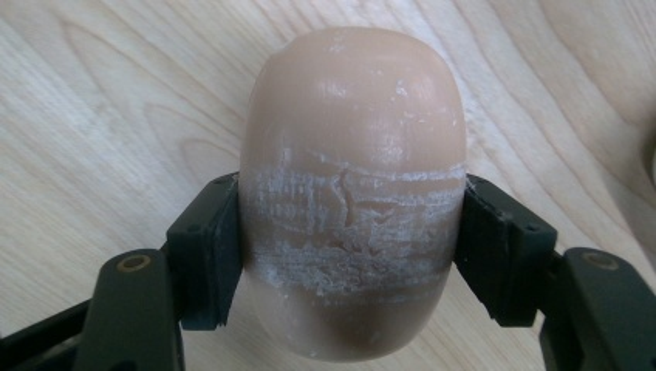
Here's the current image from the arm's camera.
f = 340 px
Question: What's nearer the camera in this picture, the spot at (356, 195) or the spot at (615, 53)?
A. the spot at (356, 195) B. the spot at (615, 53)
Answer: A. the spot at (356, 195)

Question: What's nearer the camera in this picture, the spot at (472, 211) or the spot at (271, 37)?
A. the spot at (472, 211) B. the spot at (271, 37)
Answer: A. the spot at (472, 211)

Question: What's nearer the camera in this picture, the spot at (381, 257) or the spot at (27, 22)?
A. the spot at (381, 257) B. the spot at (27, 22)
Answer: A. the spot at (381, 257)

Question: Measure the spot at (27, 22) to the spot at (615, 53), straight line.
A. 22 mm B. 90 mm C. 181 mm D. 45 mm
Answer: C. 181 mm

